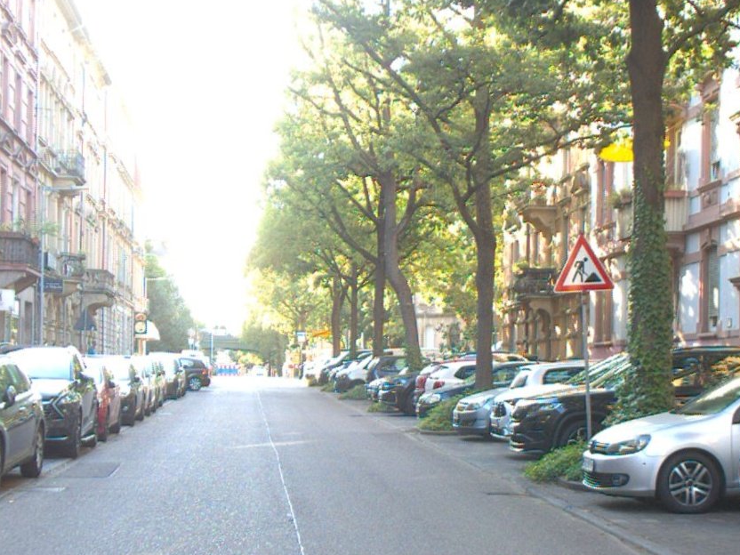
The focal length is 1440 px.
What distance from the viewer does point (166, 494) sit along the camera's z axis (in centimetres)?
1564

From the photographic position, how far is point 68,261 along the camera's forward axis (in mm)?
59930

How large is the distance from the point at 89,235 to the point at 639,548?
197ft

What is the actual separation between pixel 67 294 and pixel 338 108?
63.7 ft

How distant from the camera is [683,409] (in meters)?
16.0

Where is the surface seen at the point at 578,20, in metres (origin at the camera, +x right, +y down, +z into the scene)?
(2.98, -3.48, 20.78)

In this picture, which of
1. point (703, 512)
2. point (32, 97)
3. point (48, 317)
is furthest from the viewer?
point (48, 317)

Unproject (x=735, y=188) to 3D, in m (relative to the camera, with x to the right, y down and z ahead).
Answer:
(8.91, -2.08, 35.46)

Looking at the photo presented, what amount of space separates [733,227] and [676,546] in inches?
963

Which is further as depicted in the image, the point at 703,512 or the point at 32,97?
the point at 32,97

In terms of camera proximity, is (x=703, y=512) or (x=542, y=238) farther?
(x=542, y=238)

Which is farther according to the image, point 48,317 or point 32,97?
point 48,317

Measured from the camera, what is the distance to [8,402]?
15.8 meters

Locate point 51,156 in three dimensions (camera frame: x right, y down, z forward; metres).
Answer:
(-12.77, -4.64, 57.53)

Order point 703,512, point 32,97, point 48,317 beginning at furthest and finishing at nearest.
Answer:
point 48,317, point 32,97, point 703,512

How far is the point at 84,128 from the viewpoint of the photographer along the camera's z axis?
68.0m

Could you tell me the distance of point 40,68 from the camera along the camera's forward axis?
179ft

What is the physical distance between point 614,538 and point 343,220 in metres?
52.0

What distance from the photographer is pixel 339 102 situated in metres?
42.1

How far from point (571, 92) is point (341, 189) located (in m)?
31.5

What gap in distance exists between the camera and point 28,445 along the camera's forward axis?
16701 millimetres

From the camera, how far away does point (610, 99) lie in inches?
996

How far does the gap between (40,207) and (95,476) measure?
38.9 metres
